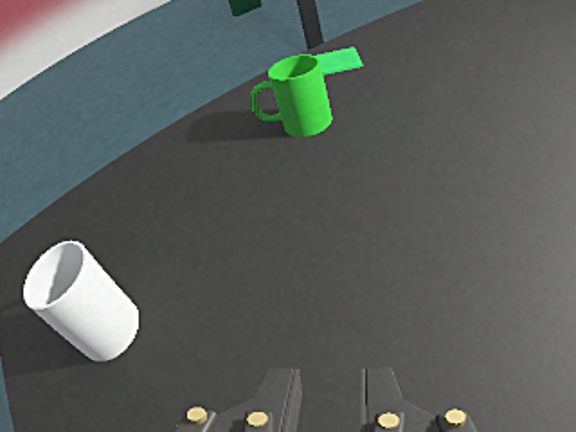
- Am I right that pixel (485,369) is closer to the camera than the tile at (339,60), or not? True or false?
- true
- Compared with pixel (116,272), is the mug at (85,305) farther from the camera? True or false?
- false
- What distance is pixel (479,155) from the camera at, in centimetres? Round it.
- 48 centimetres
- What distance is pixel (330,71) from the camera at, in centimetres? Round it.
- 71 centimetres
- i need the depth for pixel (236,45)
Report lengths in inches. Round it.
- 108 inches
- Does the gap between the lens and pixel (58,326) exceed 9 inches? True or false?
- true
